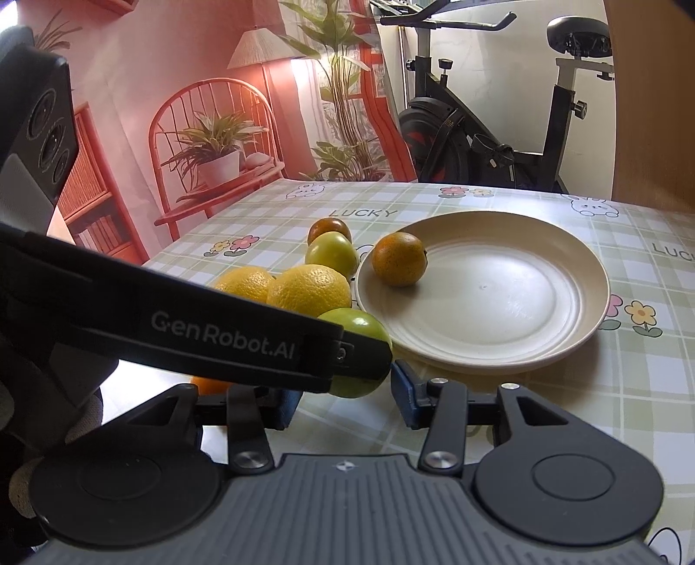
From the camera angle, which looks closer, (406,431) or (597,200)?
(406,431)

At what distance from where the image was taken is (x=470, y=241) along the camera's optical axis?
0.933ft

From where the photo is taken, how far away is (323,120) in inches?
40.03

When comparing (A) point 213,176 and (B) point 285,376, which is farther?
(A) point 213,176

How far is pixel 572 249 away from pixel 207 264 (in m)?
0.393

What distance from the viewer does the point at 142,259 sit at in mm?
810

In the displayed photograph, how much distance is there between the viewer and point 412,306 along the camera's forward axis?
0.773ft

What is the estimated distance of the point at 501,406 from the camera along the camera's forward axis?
0.248 feet

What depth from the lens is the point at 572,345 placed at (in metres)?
0.139

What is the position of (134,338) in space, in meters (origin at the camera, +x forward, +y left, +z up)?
(0.053, 0.041, -0.010)

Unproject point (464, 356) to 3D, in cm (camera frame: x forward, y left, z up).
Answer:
(18.3, -7.2, -4.2)

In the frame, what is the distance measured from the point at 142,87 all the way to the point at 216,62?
0.223 meters

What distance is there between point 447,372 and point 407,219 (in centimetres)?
22.5

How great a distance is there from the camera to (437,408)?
78 millimetres

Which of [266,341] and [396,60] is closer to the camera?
[266,341]

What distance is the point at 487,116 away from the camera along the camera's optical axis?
3.753 ft

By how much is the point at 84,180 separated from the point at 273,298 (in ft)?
2.807

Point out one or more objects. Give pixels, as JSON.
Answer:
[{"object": "green apple", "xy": [361, 330]}]
